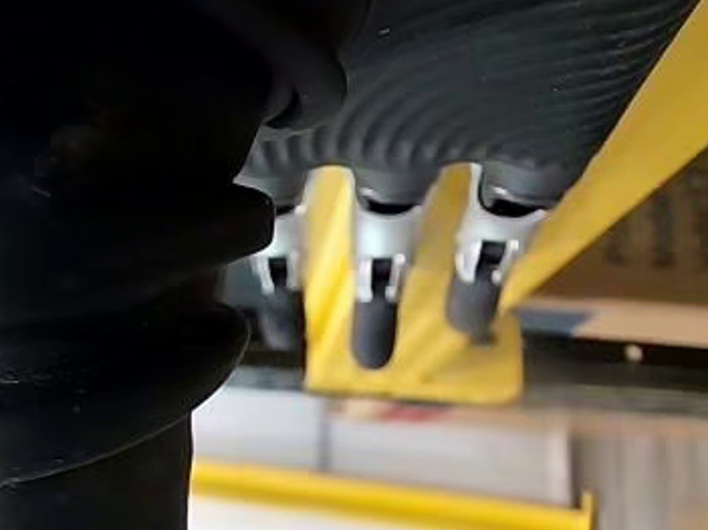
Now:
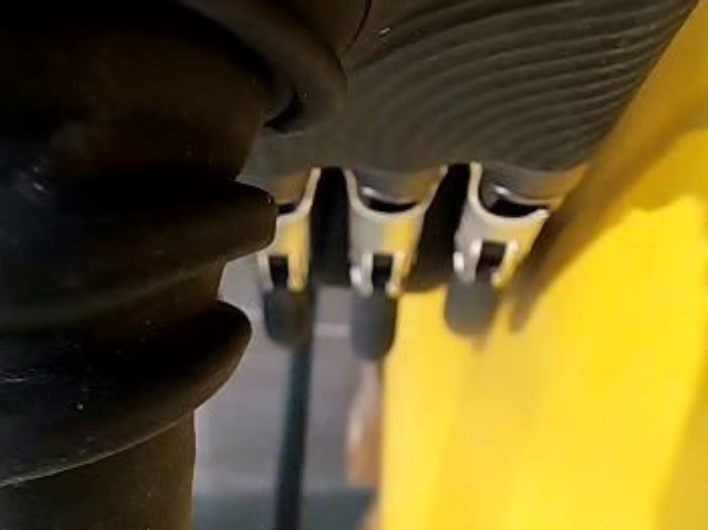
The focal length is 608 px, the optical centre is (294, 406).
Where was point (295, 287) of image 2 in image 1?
on the gripper
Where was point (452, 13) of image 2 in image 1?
on the gripper
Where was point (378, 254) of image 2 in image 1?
on the gripper
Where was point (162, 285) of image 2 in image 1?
on the gripper
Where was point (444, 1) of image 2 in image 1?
on the gripper
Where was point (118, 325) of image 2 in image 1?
on the gripper
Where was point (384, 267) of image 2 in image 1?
on the gripper
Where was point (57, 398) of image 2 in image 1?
on the gripper
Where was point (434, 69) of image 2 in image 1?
on the gripper
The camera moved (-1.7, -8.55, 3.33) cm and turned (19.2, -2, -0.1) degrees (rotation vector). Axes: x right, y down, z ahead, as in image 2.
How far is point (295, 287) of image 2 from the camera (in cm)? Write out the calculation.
In image 1: it moves with the camera, so can't triangulate
Estimated depth ≈ 14.9 cm
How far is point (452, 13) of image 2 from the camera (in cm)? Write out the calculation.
In image 1: it moves with the camera, so can't triangulate
Estimated depth ≈ 6.8 cm
